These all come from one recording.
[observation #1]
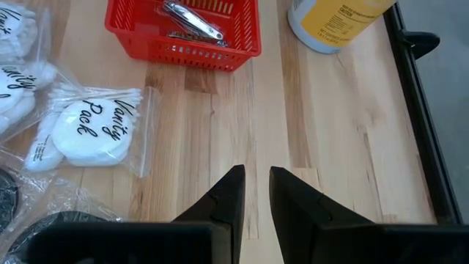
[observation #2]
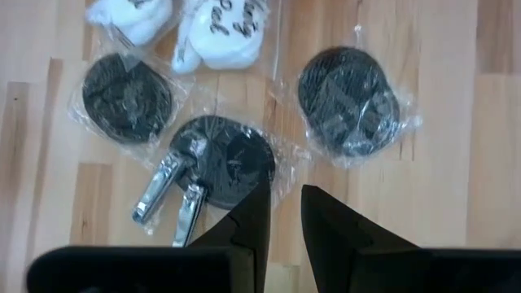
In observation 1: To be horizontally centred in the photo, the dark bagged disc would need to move right.
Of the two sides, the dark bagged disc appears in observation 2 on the right.
